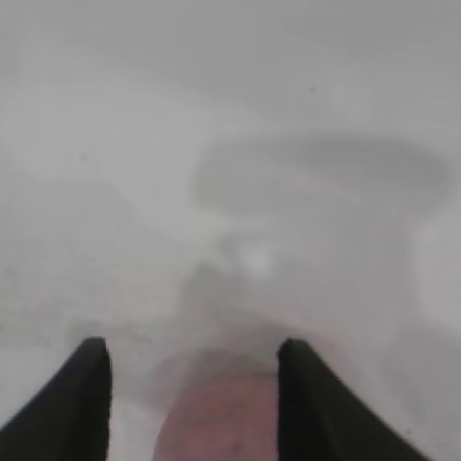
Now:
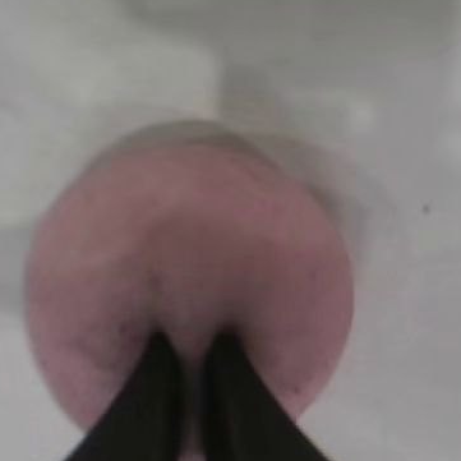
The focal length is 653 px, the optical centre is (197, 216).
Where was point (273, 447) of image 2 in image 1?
on the gripper
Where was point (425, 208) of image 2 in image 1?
[416, 437]
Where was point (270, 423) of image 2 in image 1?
on the gripper
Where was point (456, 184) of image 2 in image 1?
[436, 422]
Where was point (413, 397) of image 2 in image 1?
out of view
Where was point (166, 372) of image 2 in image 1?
on the gripper
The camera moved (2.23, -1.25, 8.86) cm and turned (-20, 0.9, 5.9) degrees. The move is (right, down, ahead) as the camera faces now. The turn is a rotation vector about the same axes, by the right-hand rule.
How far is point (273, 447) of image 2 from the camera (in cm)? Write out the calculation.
Match in image 1: it moves with the camera, so can't triangulate
Estimated depth ≈ 8.4 cm
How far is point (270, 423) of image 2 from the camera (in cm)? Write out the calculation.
Match in image 1: it moves with the camera, so can't triangulate
Estimated depth ≈ 9.0 cm
